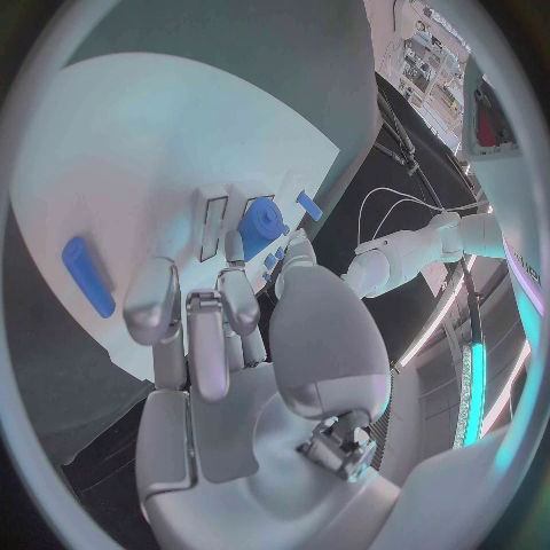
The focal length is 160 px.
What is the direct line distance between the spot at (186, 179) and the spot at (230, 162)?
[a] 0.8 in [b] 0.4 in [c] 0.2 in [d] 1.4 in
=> d
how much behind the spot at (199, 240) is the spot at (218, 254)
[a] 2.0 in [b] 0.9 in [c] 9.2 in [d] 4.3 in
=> a
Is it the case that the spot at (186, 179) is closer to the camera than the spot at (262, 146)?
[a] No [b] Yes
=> b
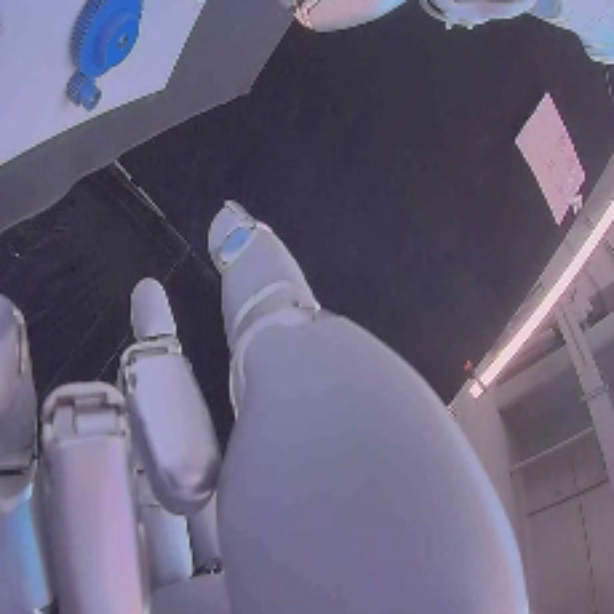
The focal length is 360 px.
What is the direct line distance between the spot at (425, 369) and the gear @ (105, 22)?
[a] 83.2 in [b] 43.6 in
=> b
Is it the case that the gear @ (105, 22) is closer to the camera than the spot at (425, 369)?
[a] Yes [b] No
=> a
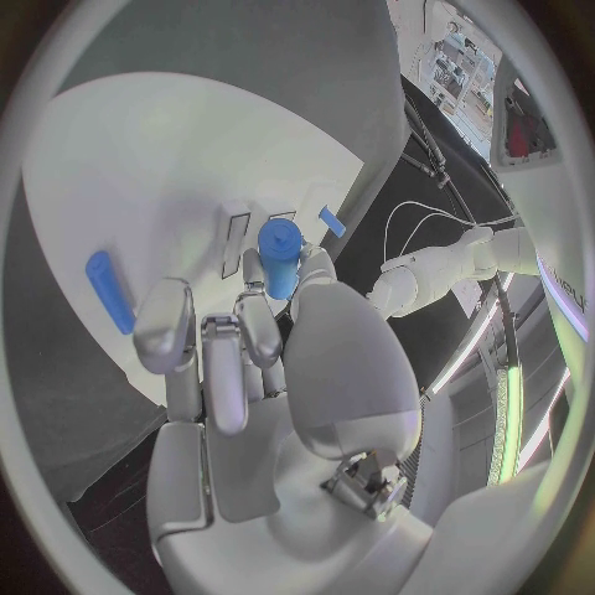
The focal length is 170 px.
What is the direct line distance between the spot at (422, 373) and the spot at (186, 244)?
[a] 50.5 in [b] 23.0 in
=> a
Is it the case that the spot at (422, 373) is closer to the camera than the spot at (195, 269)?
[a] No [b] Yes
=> a
